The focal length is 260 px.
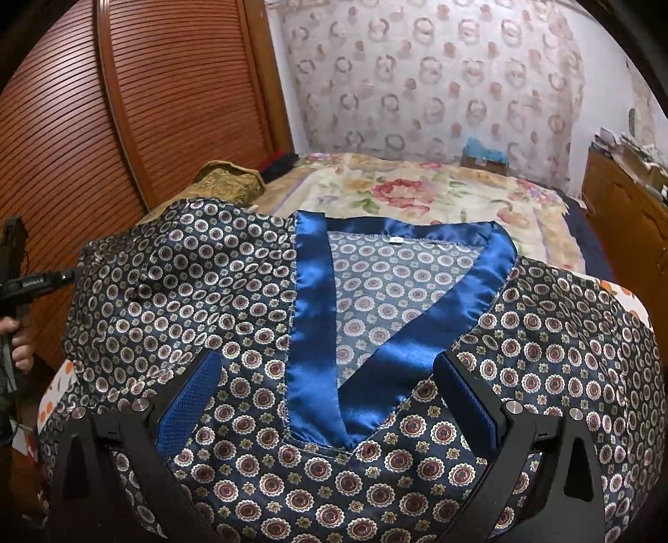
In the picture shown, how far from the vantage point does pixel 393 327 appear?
0.175m

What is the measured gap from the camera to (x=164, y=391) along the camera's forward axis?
0.068 metres

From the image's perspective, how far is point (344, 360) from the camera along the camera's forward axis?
0.526 ft

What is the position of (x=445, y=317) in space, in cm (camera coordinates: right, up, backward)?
(8.5, -3.0, -17.0)

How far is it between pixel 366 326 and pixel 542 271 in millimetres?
179

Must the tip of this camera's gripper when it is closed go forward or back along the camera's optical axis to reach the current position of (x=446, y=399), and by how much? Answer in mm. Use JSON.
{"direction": "back", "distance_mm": 38}

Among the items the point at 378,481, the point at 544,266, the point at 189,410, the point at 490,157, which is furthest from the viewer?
the point at 490,157

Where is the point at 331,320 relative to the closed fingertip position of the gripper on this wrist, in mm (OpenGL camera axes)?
(1, 4, -56)

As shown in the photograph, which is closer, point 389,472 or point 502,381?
point 389,472

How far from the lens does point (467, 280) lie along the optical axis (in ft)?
0.635

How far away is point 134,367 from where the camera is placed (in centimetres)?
17.9

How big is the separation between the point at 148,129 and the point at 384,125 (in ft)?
5.300

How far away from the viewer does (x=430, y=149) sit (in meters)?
1.623

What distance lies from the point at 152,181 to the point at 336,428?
2.889 ft

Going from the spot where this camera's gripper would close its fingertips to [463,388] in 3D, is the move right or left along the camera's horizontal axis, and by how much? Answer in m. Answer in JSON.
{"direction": "right", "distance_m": 0.048}

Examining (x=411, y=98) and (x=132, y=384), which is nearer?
(x=132, y=384)

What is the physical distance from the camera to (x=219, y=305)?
219 millimetres

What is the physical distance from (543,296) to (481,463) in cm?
14.3

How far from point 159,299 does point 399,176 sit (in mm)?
1072

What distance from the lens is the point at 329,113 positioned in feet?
5.751

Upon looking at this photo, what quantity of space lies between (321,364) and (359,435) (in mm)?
54

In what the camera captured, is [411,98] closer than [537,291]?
No

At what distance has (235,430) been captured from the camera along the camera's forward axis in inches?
5.44

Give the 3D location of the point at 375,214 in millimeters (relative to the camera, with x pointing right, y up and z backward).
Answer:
(161, 209, -839)

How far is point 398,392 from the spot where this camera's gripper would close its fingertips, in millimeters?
53

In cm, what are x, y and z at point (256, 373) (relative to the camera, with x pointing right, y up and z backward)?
(-5.0, -6.8, -16.5)

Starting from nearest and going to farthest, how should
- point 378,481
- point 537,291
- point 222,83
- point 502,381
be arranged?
point 378,481
point 502,381
point 537,291
point 222,83
